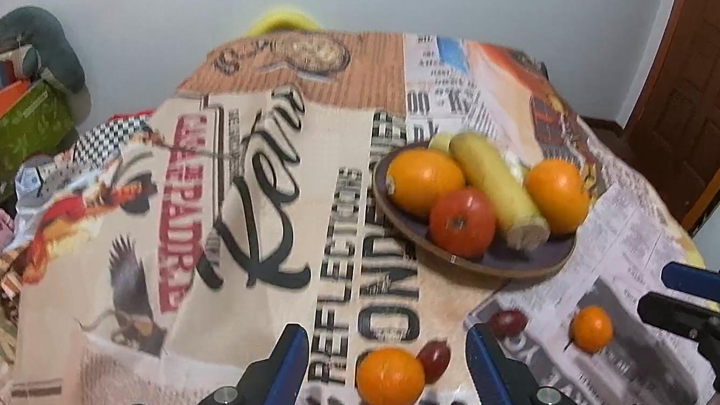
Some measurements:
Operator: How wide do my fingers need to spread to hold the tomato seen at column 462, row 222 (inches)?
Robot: 1.8 inches
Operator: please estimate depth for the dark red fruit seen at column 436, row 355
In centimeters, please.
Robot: 19.0 centimeters
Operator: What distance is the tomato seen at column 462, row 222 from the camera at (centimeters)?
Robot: 21.2 centimeters
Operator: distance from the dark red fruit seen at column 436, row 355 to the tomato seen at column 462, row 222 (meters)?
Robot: 0.086 meters
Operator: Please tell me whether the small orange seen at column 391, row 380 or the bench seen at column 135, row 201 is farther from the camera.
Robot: The bench
